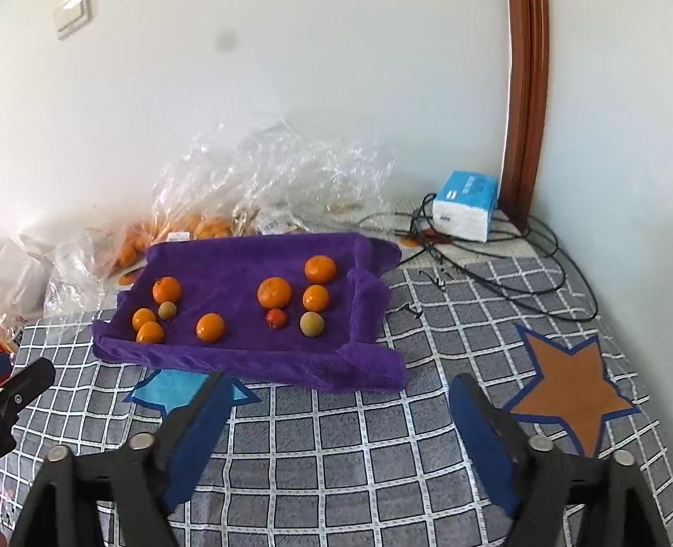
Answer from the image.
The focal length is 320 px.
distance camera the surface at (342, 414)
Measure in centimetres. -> 28.1 centimetres.
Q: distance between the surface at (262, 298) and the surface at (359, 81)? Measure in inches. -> 15.1 inches.
